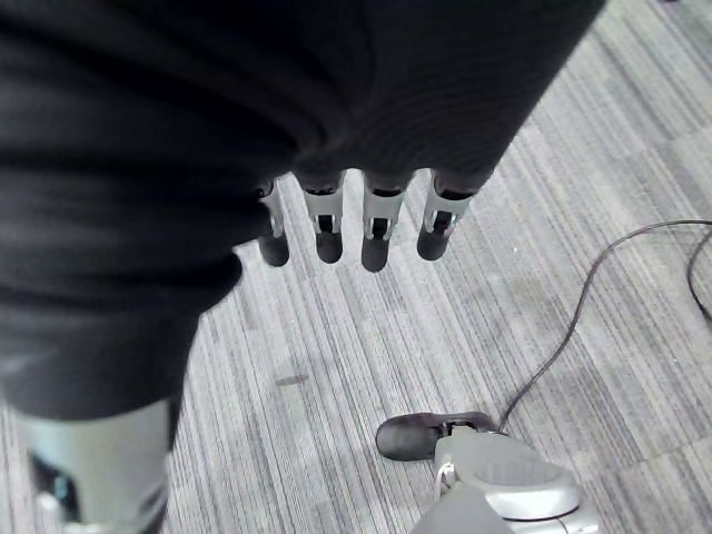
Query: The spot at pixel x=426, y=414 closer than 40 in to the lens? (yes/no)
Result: Yes
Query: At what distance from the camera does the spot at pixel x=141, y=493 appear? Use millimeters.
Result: The camera is 112 mm from the spot at pixel x=141, y=493.
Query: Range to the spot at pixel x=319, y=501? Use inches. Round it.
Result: The camera is 23 in from the spot at pixel x=319, y=501.
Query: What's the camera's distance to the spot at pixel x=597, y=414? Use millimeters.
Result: Depth: 551 mm.
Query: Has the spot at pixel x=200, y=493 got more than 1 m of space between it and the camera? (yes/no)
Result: No
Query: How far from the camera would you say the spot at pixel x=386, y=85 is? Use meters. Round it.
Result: I'd say 0.06 m.
